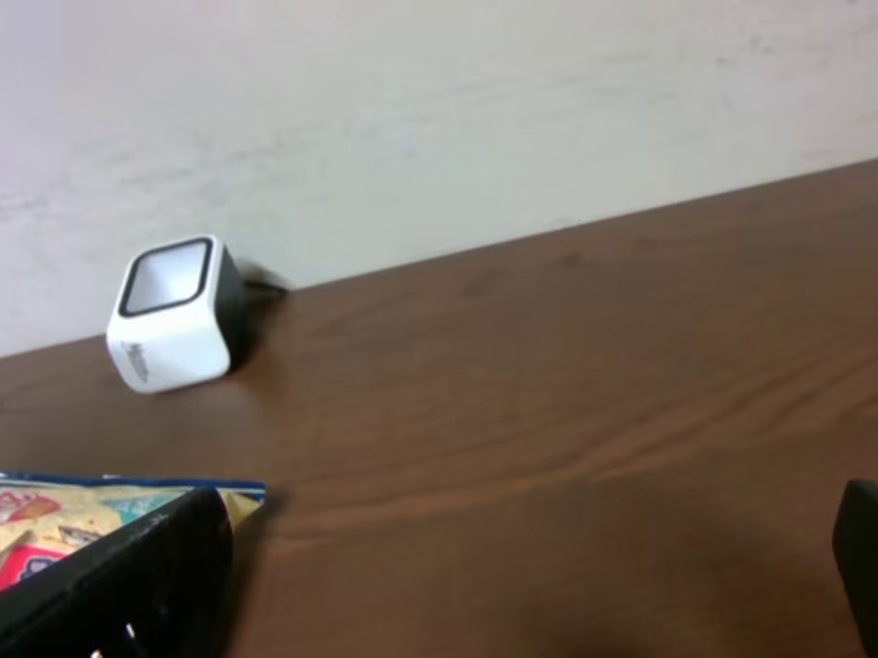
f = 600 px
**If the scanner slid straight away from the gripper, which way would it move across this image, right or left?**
Left

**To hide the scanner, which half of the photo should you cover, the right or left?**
Left

